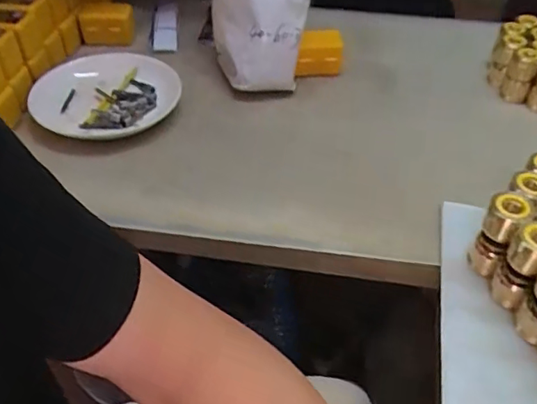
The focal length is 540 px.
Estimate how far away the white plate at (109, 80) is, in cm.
77.5
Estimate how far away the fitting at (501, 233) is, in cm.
55.1
